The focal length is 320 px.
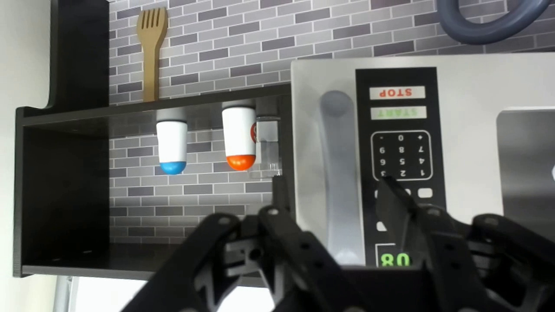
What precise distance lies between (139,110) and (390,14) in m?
0.29

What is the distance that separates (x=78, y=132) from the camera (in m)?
0.40

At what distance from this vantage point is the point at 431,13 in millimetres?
348

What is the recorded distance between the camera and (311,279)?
0.08m

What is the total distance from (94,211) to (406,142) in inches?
16.42

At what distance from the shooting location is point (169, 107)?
300 mm

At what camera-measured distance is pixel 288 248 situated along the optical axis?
0.10 meters

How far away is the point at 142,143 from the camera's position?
44.0cm

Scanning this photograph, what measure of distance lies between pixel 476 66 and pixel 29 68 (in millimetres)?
584

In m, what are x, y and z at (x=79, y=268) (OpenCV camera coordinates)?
(-0.205, 0.115, 0.332)

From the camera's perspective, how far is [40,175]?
0.38 meters

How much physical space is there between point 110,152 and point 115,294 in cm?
20.6

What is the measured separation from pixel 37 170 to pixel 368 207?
1.275ft

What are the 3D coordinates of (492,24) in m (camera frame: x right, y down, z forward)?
(0.177, -0.109, 0.261)

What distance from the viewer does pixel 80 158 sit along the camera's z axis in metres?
0.42

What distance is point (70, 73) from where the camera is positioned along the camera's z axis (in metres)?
0.41

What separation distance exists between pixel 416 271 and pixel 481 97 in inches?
5.48

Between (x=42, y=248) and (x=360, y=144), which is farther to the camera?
(x=42, y=248)

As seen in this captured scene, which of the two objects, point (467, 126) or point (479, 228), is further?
point (467, 126)

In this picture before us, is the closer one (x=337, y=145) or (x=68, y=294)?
(x=337, y=145)

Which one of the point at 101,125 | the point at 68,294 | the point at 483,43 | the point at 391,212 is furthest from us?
the point at 68,294

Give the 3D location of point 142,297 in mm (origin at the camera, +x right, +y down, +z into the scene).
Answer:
(-35, 36, 82)

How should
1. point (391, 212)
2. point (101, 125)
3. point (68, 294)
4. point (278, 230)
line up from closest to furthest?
point (278, 230) → point (391, 212) → point (101, 125) → point (68, 294)
